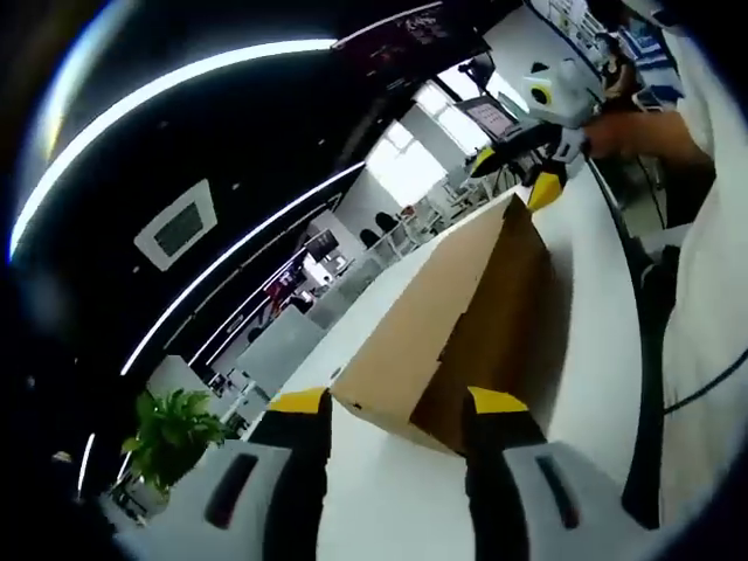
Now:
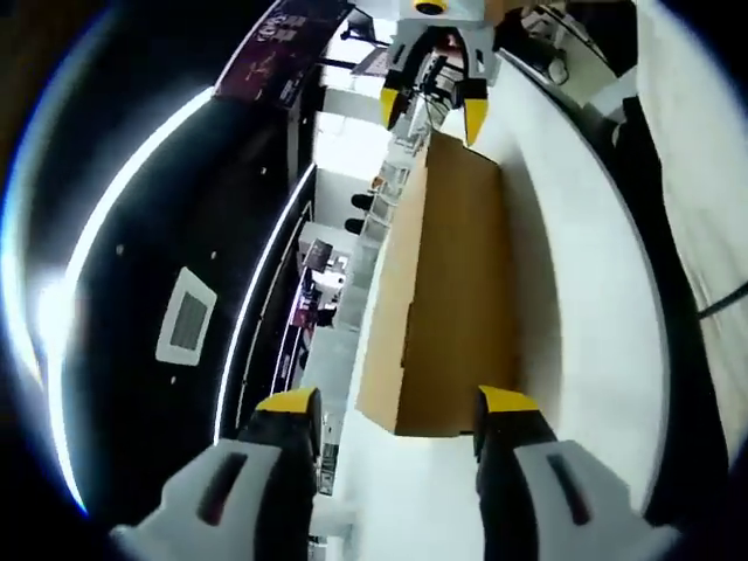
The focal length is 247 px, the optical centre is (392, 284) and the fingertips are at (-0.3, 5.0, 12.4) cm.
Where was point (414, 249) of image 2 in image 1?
[475, 275]
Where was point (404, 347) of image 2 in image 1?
[446, 345]
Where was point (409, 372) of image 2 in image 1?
[441, 367]
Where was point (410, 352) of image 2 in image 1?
[448, 351]
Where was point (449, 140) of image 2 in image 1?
[522, 208]
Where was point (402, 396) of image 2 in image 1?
[428, 388]
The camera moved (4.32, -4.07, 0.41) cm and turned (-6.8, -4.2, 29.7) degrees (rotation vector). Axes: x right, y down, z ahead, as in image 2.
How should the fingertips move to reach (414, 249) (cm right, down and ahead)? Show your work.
Same point in image 1: (475, 275)
Lens distortion: small
Without the rotation = (475, 275) rotated by (6.8, 4.2, -29.7) degrees = (473, 199)
Shift in x = 473 - 414 = 59 px
Pixels from centre = 473 - 392 = 81 px
Depth = (focal length × move right - pixels from centre × move ahead) / shift = (247 × 4.32 - 81 × 0.41) / 59 = (1067.04 - 33.21) / 59 = 1033.83 / 59 = 17.5 cm
Right of the camera = (x - centre x) × depth / focal length = (414 - 392) × 17.5 / 247 = 1.6 cm
Down from the camera = (y - centre y) × depth / focal length = (249 - 284) × 17.5 / 247 = -2.5 cm
From the fingertips = (right, down, depth) - fingertips = (1.6, -2.5, 17.5) - (-0.3, 5.0, 12.4) = (1.9, -7.5, 5.1) cm
Would closing now pinch that exact spot? no
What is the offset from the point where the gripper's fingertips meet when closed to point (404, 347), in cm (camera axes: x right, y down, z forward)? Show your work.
Same point in image 1: (446, 345)
Lens distortion: small
Without the rotation = (446, 345) rotated by (6.8, 4.2, -29.7) degrees = (480, 278)
Shift in x = 480 - 404 = 76 px
Pixels from centre = 480 - 392 = 88 px
Depth = (focal length × move right - pixels from centre × move ahead) / shift = (247 × 4.32 - 88 × 0.41) / 76 = (1067.04 - 36.08) / 76 = 1030.96 / 76 = 13.6 cm
Right of the camera = (x - centre x) × depth / focal length = (404 - 392) × 13.6 / 247 = 0.7 cm
Down from the camera = (y - centre y) × depth / focal length = (347 - 284) × 13.6 / 247 = 3.5 cm
From the fingertips = (right, down, depth) - fingertips = (0.7, 3.5, 13.6) - (-0.3, 5.0, 12.4) = (1.0, -1.5, 1.2) cm
Would closing now pinch that exact spot? maybe
